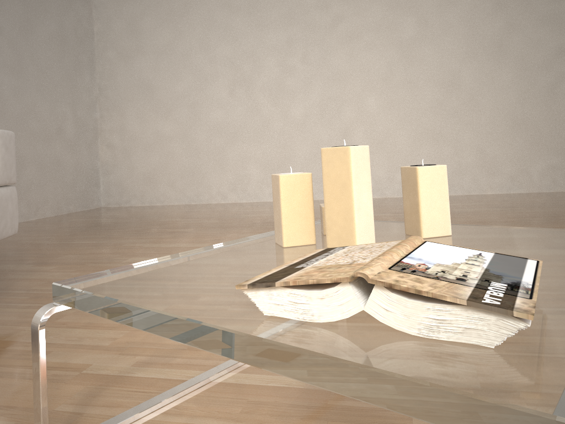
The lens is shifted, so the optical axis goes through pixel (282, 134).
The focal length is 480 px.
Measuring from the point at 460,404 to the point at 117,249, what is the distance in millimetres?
2352

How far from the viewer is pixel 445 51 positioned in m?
4.27

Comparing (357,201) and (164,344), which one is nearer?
(357,201)

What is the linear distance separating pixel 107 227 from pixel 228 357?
10.4 feet

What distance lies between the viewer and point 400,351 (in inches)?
16.1

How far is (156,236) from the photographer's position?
2.84 m

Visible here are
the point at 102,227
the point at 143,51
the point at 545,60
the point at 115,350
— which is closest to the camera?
the point at 115,350

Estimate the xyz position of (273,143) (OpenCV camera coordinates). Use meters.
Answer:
(-0.08, 0.08, 4.66)

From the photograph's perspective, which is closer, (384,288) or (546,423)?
(546,423)

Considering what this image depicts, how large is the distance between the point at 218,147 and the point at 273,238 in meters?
3.85

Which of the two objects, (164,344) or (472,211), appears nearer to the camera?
(164,344)

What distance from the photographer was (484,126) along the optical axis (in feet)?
13.7

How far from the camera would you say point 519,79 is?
411 centimetres

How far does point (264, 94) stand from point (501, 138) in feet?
7.13

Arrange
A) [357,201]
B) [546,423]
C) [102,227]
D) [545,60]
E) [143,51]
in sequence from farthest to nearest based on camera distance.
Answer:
[143,51] → [545,60] → [102,227] → [357,201] → [546,423]

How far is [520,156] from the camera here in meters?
4.09

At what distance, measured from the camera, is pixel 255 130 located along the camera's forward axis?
15.5 ft

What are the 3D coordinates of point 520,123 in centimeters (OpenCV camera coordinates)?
(202, -9, 410)

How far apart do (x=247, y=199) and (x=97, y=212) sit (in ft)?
4.67

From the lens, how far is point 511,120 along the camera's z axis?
13.5 ft

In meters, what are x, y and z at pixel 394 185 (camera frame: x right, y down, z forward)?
(1.01, 0.46, 4.35)

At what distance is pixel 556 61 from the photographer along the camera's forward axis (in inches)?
159

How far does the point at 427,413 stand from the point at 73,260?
7.18ft
